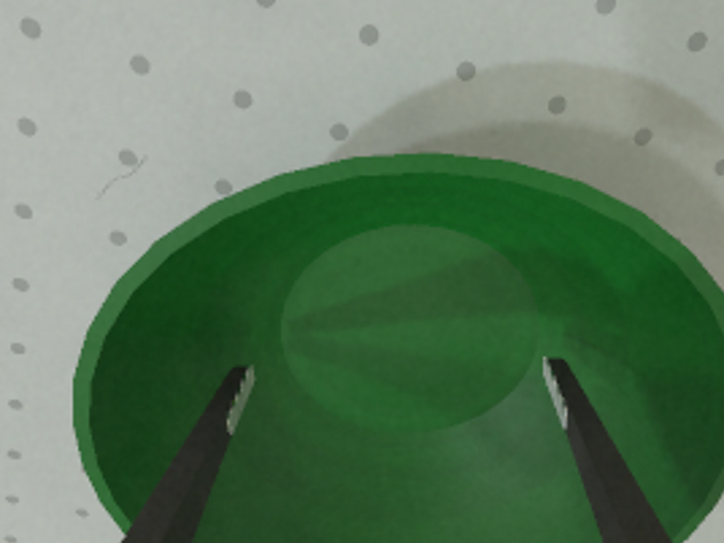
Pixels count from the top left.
> How far is the bowl at (411, 390) to the point at (66, 244)? [meters] Return JSON.
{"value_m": 0.100}
> the point at (241, 241) further from lens than the bowl at (411, 390)
Return JSON.
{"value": false}
> How far off is the point at (336, 106) from whoever took this picture? [meters] Return JSON.
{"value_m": 0.108}
